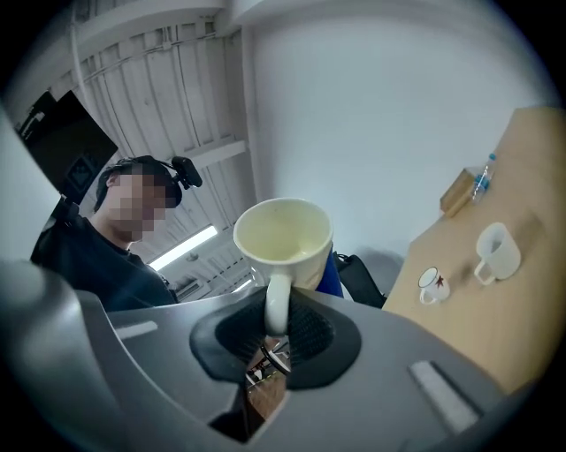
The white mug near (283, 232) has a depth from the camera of 14cm.
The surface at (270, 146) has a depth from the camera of 137cm.
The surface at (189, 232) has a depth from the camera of 209cm.
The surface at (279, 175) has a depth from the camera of 151cm.
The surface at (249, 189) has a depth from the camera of 216cm.
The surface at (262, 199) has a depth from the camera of 218cm.
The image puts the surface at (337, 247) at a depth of 139cm.
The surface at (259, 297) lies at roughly 8cm from the camera.
